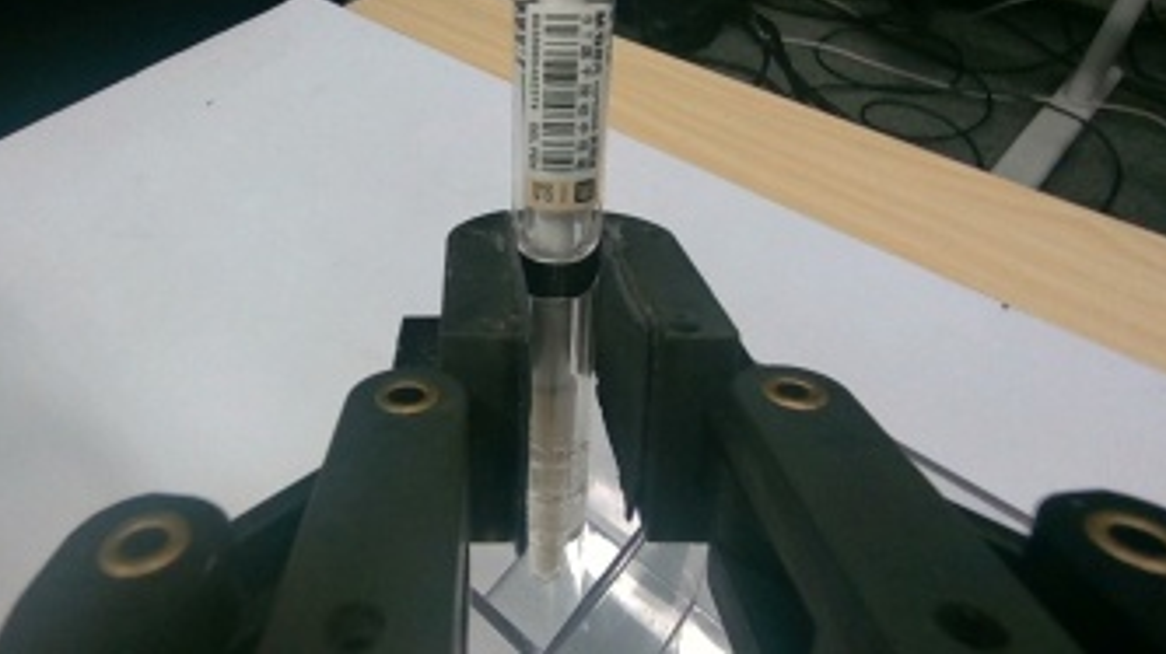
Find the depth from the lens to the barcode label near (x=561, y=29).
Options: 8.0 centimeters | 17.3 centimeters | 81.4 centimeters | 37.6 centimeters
8.0 centimeters
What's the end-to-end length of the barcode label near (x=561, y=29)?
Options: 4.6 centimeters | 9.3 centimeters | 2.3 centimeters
2.3 centimeters
